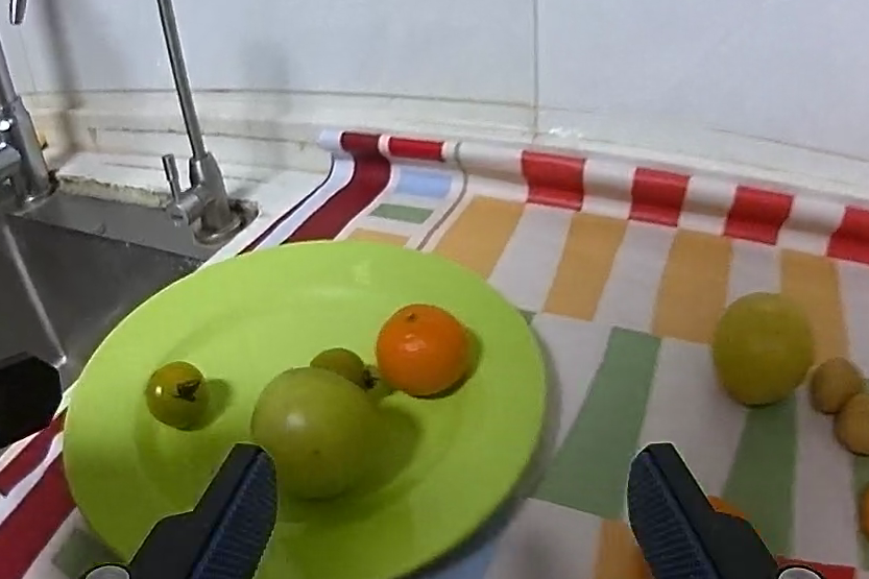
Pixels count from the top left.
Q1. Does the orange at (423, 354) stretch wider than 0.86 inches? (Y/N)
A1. Y.

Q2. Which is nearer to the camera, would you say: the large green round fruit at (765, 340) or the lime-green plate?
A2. large green round fruit

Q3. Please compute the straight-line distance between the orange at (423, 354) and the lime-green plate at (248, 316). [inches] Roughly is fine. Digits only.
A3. 4

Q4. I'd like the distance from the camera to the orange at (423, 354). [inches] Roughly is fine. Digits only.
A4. 11

